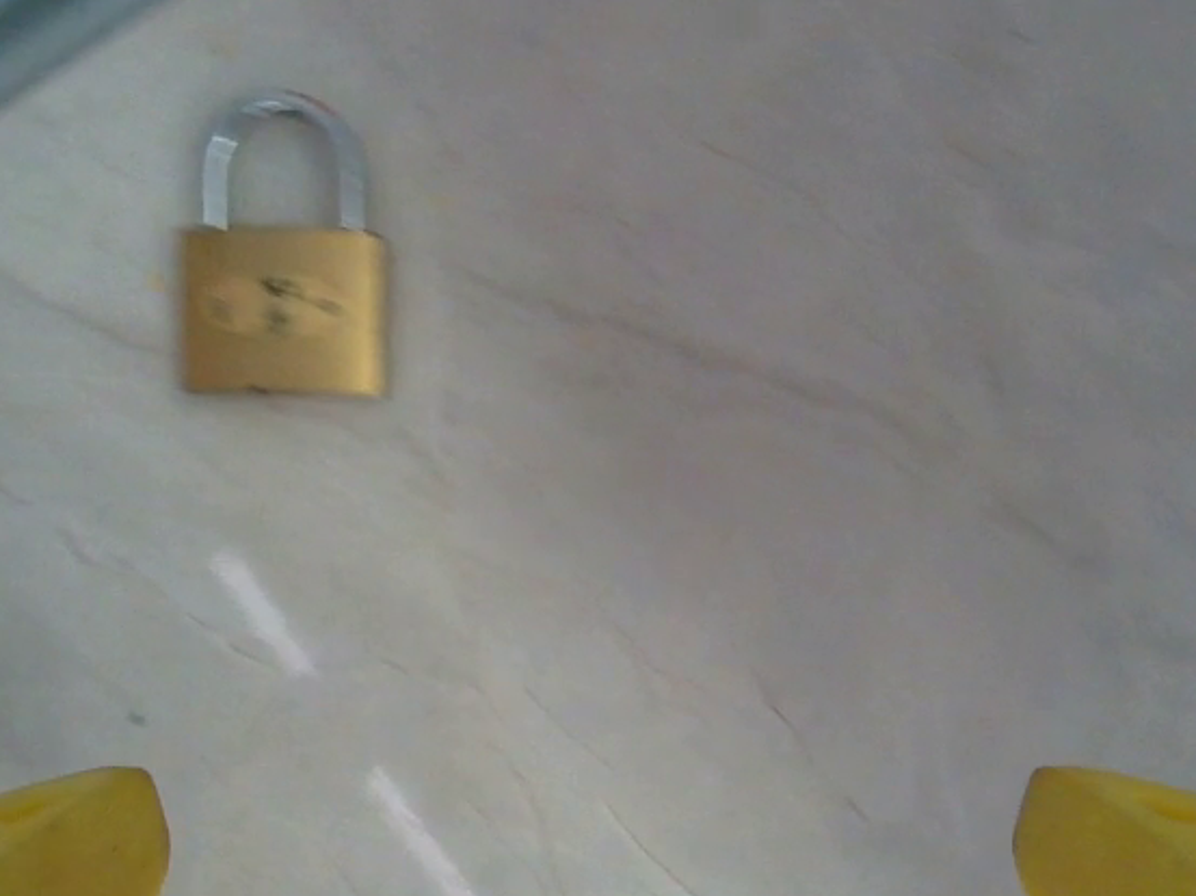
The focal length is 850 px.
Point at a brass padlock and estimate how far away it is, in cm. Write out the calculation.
Pixel: (282, 301)
Endpoints: (284, 91), (284, 390)
Span in pixels = 390 − 91 = 299 px
Real span ≈ 7.5 cm
Depth = focal length × real span / span in pixels = 850 × 7.5 / 299 = 21.3 cm
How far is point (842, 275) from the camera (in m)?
0.220
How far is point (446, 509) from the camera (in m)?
0.224
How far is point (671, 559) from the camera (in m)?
0.226
